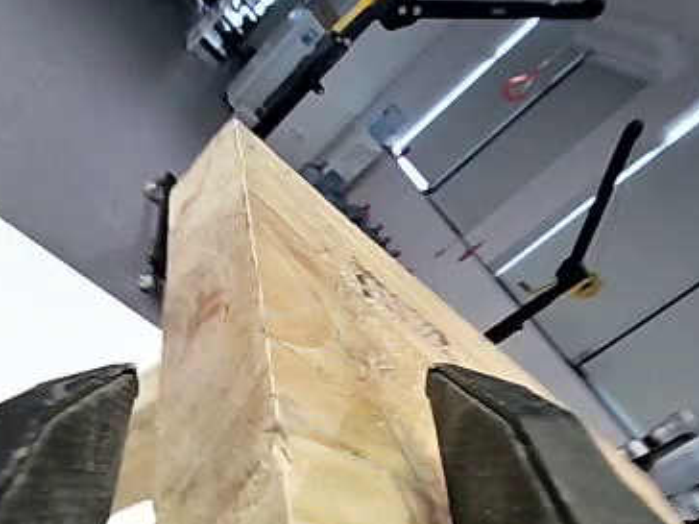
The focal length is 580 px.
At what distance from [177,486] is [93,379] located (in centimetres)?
2.1

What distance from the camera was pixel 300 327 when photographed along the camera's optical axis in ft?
0.339

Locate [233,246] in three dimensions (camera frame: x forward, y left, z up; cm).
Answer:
(11.9, 2.4, 0.3)

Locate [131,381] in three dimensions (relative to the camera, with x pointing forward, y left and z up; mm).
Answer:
(95, 37, -20)

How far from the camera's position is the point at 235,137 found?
0.156m

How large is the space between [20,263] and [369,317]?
33.9 cm

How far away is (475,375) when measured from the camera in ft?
0.309

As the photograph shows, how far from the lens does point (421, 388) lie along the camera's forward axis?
0.130m

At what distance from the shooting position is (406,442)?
0.337 ft

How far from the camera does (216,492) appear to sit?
2.92 inches

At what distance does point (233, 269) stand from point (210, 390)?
2.9cm

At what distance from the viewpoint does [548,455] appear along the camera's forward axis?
0.225ft

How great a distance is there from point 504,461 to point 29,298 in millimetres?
378

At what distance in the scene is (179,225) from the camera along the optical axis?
14.6 centimetres

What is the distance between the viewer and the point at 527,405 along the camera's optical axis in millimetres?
79

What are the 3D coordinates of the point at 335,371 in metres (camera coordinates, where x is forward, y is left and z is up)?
(0.102, 0.003, -0.020)

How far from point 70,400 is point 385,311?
88 mm

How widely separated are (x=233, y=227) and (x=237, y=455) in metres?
0.060
